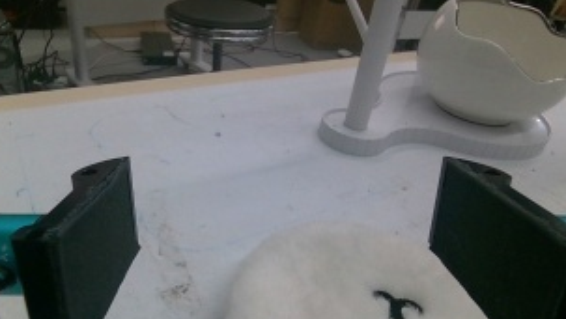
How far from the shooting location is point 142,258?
0.665ft

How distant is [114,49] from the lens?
7.277 feet

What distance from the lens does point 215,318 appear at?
0.181 metres

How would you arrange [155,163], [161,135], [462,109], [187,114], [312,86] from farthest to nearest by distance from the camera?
[312,86] > [462,109] > [187,114] > [161,135] > [155,163]

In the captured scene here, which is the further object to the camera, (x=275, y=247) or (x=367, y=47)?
(x=367, y=47)

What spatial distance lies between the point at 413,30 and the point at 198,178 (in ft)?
8.012

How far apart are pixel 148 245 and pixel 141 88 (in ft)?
0.720

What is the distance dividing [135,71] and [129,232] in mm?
2076

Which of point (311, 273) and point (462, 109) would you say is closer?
point (311, 273)

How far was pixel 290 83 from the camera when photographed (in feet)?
1.502

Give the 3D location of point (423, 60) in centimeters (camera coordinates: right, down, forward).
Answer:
(12.9, -9.2, 39.3)

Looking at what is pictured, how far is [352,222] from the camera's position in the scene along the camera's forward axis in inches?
10.08

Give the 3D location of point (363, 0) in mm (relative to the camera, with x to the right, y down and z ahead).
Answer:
(479, -959, 2533)

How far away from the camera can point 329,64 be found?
55.0 cm

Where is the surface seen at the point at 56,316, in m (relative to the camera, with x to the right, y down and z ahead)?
(-0.038, 0.027, 0.064)

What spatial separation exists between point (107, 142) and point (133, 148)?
0.021 metres

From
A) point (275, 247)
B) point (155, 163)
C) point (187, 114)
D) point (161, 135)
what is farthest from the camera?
point (187, 114)

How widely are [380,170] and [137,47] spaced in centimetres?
226.2

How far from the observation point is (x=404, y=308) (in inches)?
8.12

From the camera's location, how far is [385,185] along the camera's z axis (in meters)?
0.304

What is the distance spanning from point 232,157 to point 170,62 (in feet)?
6.389

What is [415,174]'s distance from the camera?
326 millimetres

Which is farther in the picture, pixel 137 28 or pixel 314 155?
pixel 137 28
